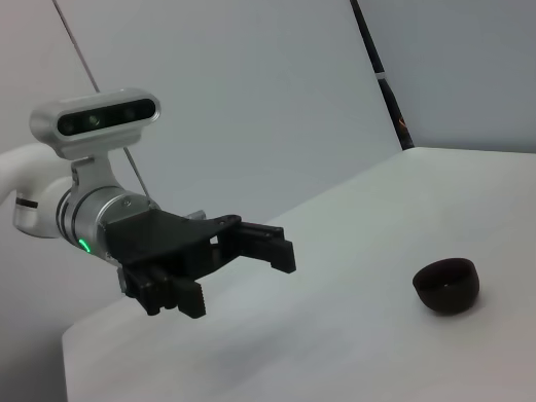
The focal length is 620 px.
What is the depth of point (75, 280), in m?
0.831
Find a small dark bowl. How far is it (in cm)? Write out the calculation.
Position in the image: (447, 284)
Endpoints: (420, 301), (477, 273)
Apparent size = √((477 - 420)² + (301 - 273)²) = 64 px
True size ≈ 5.0 cm
Depth = focal length × true size / apparent size = 620 × 5.0 / 64 = 48.4 cm
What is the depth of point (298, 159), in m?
0.945
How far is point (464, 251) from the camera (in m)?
0.598
